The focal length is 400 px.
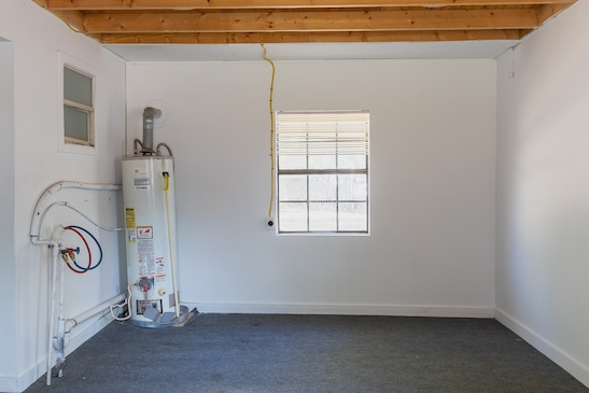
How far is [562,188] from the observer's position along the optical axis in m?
2.72

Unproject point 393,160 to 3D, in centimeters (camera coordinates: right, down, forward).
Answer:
(93, -33, 378)

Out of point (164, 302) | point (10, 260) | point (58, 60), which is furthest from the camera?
point (164, 302)

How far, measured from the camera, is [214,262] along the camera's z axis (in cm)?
390

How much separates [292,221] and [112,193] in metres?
1.69

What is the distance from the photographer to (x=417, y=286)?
3788 millimetres

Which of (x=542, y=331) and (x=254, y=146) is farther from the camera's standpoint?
(x=254, y=146)

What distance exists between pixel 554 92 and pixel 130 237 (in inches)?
138

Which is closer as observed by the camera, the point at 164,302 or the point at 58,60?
the point at 58,60

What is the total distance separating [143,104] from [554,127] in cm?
349

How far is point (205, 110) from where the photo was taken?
12.7ft

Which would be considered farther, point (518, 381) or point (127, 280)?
point (127, 280)

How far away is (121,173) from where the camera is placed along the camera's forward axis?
381 cm

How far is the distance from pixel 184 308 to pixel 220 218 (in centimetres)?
93

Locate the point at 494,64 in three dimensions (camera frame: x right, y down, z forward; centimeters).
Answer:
(186, -123, 374)

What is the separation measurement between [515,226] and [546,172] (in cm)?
62

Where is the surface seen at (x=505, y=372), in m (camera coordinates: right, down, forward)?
(1.42, 1.18, 2.66)

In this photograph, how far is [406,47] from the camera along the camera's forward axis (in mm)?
3467

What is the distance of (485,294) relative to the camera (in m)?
3.75

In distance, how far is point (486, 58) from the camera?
3733 millimetres

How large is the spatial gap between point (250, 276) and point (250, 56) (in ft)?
6.79

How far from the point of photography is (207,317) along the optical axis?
148 inches

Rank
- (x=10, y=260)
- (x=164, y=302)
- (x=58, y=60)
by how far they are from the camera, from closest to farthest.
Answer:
(x=10, y=260) → (x=58, y=60) → (x=164, y=302)
